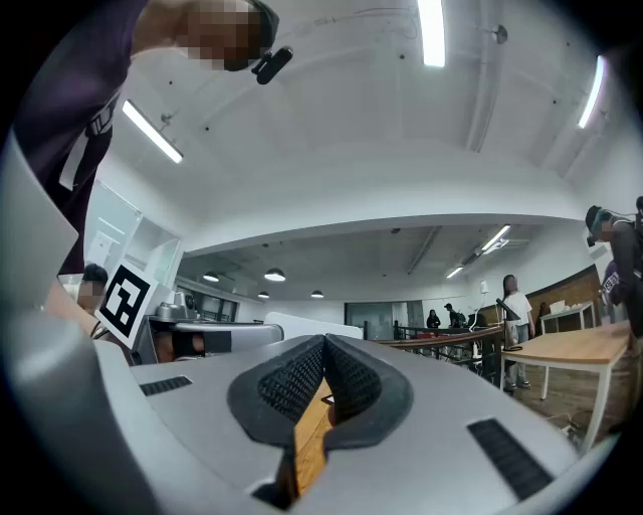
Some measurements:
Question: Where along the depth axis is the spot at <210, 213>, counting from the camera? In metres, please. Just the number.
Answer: 2.956

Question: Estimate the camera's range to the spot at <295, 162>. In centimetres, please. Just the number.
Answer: 254.0

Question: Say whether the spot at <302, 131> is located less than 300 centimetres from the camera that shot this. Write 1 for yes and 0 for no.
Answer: 1

